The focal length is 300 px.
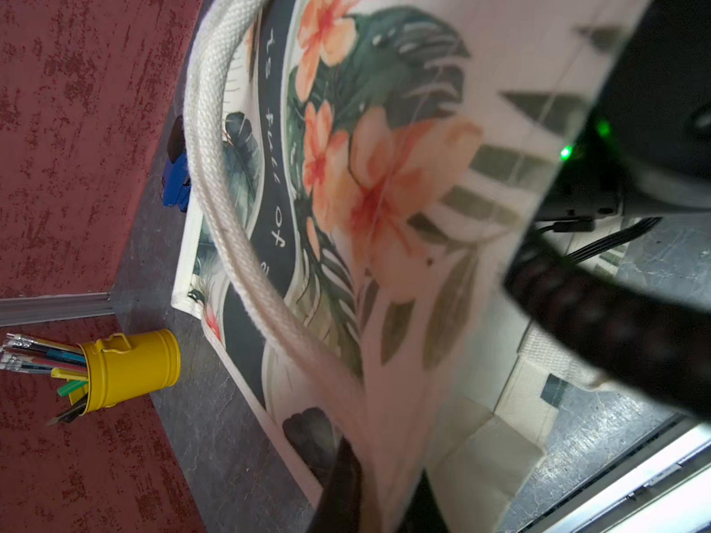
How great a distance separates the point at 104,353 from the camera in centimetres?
44.6

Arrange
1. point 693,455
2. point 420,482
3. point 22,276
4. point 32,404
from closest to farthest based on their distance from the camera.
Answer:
point 420,482 < point 693,455 < point 32,404 < point 22,276

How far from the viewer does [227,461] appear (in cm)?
44.4

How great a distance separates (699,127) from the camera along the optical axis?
0.168 ft

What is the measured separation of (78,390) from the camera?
18.75 inches

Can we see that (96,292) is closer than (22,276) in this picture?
No

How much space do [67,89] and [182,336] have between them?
38.1 cm

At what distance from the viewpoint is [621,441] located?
0.626ft

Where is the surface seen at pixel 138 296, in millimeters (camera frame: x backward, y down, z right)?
(-609, 53, -417)

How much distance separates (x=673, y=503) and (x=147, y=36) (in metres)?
0.768

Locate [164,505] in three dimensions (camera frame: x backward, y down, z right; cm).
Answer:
(-52.3, 37.2, -31.5)

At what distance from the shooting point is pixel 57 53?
0.440m

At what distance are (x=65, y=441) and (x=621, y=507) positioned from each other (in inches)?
29.08

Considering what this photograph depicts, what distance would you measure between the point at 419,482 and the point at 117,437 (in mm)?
697

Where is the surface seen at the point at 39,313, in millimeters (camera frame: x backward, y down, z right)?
(-630, 85, -616)

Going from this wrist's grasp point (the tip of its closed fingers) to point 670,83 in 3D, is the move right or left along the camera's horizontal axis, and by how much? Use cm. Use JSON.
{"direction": "right", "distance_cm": 5.4}

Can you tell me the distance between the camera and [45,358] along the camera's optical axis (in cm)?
40.9

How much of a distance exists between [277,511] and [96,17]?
0.668 meters

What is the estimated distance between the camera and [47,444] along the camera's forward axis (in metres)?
0.507

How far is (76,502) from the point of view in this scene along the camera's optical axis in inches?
18.74

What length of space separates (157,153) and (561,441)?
0.688 metres

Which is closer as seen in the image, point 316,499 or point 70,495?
point 316,499

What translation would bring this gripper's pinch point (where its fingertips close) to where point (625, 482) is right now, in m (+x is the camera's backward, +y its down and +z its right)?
(-0.094, 0.086, 0.176)

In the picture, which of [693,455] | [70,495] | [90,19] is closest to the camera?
[693,455]

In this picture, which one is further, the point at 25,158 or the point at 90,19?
the point at 25,158

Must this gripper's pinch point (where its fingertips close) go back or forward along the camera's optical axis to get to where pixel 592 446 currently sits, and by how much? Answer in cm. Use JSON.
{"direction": "forward", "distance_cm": 10.4}

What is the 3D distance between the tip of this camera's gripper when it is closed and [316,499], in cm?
14.6
